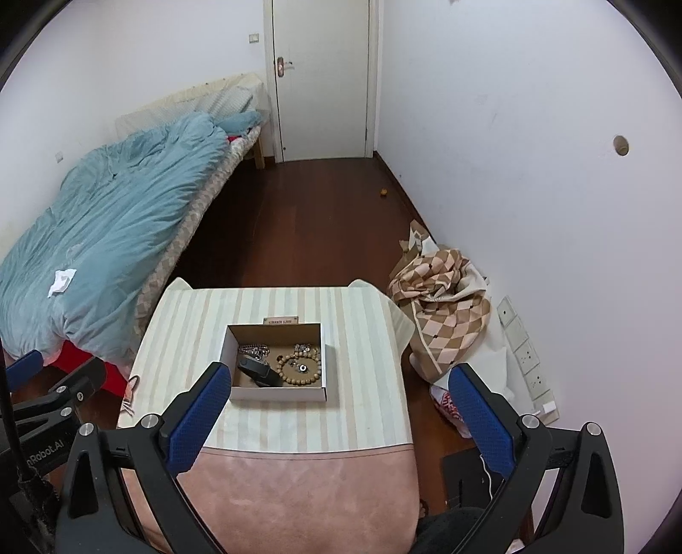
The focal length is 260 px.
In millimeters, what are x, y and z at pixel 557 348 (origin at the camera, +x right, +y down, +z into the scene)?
(583, 158, 511)

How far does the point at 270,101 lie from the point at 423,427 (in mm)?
2471

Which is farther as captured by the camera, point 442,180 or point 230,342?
point 442,180

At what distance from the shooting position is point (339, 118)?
1999mm

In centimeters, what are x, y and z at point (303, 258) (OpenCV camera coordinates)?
(-18.5, -16.3, 133.7)

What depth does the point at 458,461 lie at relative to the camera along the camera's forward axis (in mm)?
656

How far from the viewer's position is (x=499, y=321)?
77.7 centimetres

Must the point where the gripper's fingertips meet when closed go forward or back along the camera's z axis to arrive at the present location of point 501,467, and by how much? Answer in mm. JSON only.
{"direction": "back", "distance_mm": 70}

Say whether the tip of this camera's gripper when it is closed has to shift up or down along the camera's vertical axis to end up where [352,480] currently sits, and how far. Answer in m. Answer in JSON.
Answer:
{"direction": "down", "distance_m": 0.259}

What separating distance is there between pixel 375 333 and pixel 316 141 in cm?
221.5

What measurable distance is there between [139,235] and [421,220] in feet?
4.54

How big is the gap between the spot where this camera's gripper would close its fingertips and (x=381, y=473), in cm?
33.2

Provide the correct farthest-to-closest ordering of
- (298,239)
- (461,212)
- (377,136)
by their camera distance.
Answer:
(377,136) > (298,239) > (461,212)

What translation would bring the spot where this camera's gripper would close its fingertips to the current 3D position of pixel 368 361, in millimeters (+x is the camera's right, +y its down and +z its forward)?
(52, 97, 346)

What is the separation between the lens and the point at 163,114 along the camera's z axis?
4.952ft

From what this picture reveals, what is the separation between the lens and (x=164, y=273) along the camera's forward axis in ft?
2.23

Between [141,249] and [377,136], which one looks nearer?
[141,249]

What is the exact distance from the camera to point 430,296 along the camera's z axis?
2.868ft

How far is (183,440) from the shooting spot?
6.4 cm

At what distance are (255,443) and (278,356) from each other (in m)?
0.17

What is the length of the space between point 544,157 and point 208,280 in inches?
57.68

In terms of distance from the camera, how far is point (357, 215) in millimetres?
1601

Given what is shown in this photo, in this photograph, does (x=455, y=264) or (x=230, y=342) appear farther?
(x=455, y=264)

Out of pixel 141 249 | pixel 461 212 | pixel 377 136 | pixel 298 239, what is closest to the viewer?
pixel 141 249

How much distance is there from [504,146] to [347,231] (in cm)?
99.3

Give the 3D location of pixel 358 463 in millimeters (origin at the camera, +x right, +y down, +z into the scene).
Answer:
(31, 274, 349)
